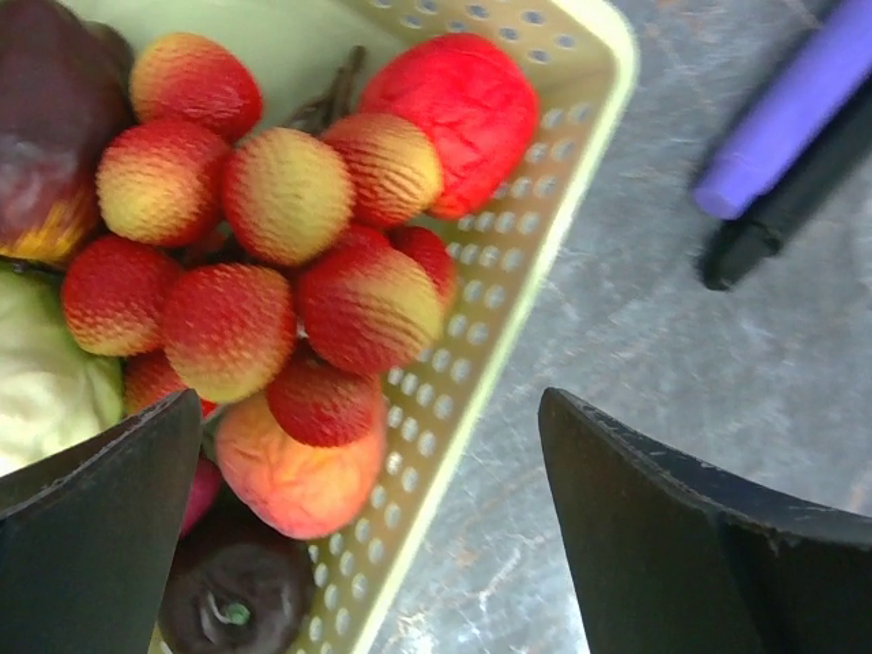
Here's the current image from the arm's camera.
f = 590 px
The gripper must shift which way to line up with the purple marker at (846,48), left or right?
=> right
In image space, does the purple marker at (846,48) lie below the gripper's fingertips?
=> no
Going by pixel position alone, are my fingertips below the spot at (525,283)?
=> yes
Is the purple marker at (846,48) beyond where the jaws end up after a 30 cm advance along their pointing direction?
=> no
